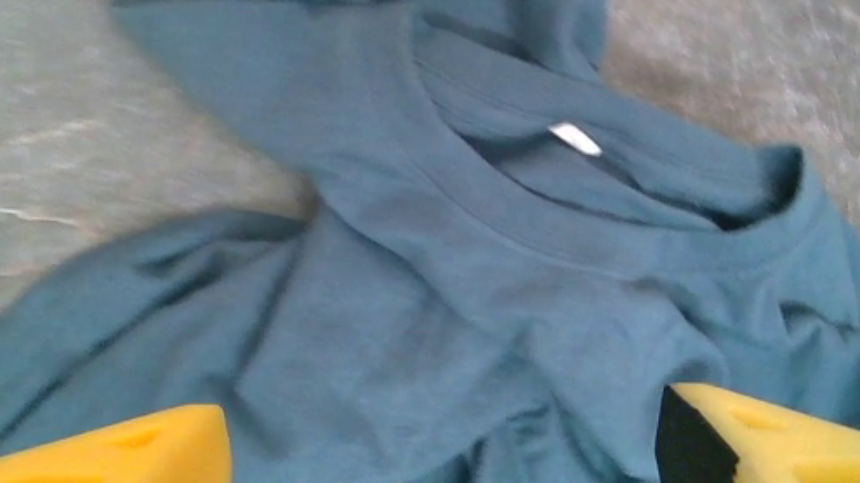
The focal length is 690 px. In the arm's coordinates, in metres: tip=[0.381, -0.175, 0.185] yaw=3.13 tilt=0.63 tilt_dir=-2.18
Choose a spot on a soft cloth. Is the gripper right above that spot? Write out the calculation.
Soft cloth: at (459, 344)
Where the gripper would land: (282, 298)
Error right in the image ≈ 0.060 m
Error up in the image ≈ -0.019 m
Image right, in the arm's axes = (cos(yaw), sin(yaw)) = (cos(3.13), sin(3.13)) = (-1.000, 0.012)
Image up, in the arm's axes = (-sin(yaw), cos(yaw)) = (-0.012, -1.000)
Move = error right × image right + error up × image up = 0.060 × (-1.000, 0.012) + (-0.019) × (-0.012, -1.000) = (-0.060, 0.020) m
Goal = tip + move = (0.381, -0.175) + (-0.060, 0.020) = (0.321, -0.155) m
Distance to move = √((-0.060)² + 0.020²) = 0.063 m
Lined up (within 0.02 m)? 0.063 ≥ 0.02, so no
